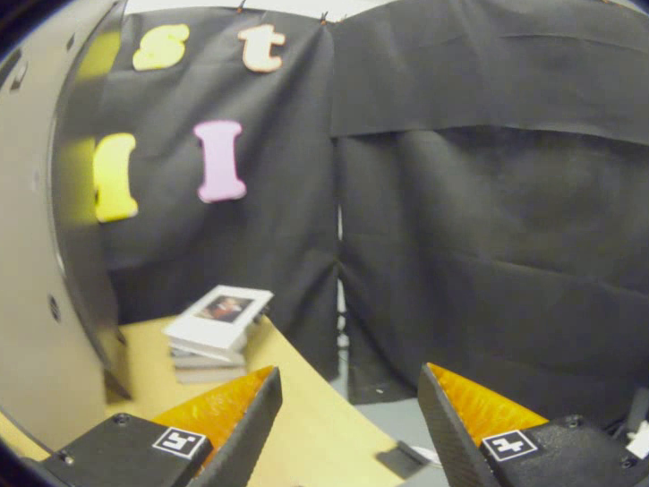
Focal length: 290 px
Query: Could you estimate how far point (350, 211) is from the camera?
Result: 104.9 cm
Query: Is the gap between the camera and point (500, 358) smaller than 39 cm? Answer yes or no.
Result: No
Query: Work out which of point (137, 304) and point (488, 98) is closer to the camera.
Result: Point (488, 98)
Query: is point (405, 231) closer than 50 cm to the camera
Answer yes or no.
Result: No
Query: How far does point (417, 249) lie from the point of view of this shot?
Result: 89.8 cm
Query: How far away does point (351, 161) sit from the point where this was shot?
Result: 99.0 cm
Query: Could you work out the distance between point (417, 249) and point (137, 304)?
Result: 90.0 cm
